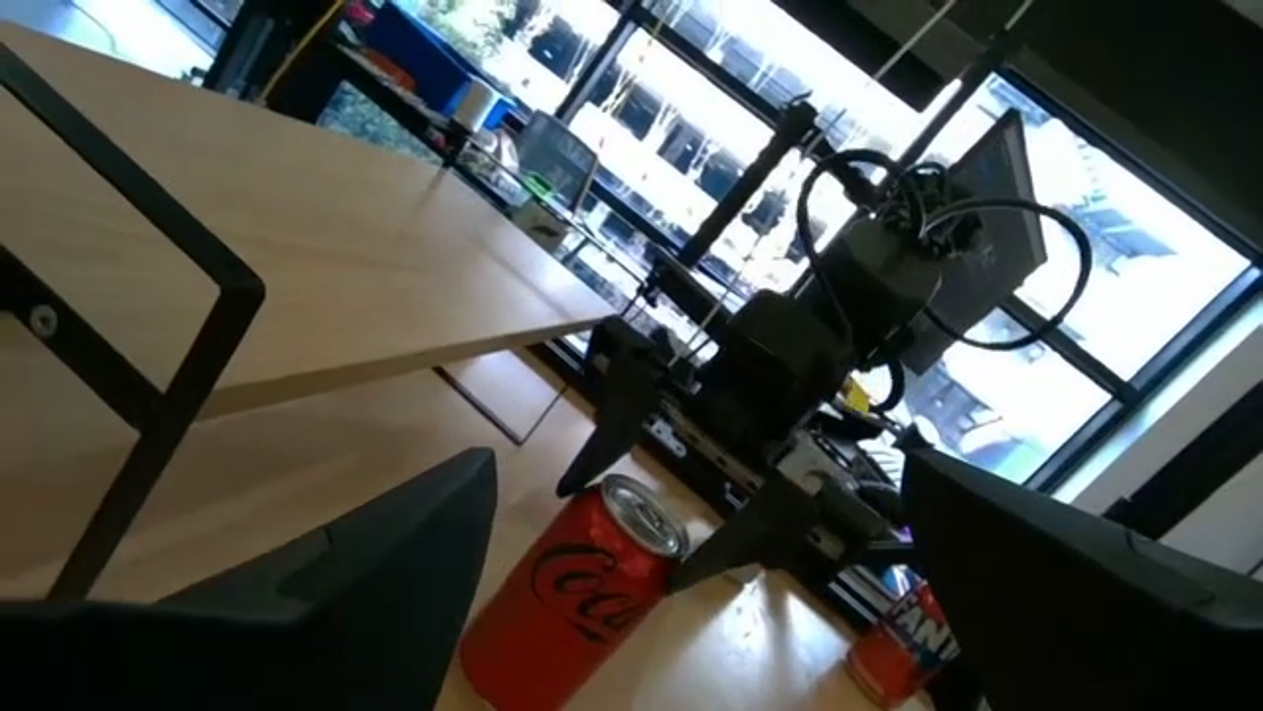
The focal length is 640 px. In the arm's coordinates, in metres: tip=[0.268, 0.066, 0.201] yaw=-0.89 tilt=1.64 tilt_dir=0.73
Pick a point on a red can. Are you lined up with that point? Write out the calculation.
Red can: at (581, 591)
Spot straight below the gripper: below the image
Gap right in the image ≈ 0.050 m
Gap up in the image ≈ 0.147 m
Image right, in the arm's axes = (cos(yaw), sin(yaw)) = (cos(-0.89), sin(-0.89)) = (0.629, -0.777)
Image up, in the arm's axes = (-sin(yaw), cos(yaw)) = (0.777, 0.629)
Move = gap right × image right + gap up × image up = 0.050 × (0.629, -0.777) + 0.147 × (0.777, 0.629) = (0.146, 0.054) m
Goal = tip + move = (0.268, 0.066) + (0.146, 0.054) = (0.414, 0.120) m
Distance to move = √(0.146² + 0.054²) = 0.156 m
Lined up (within 0.02 m)? 0.156 ≥ 0.02, so no
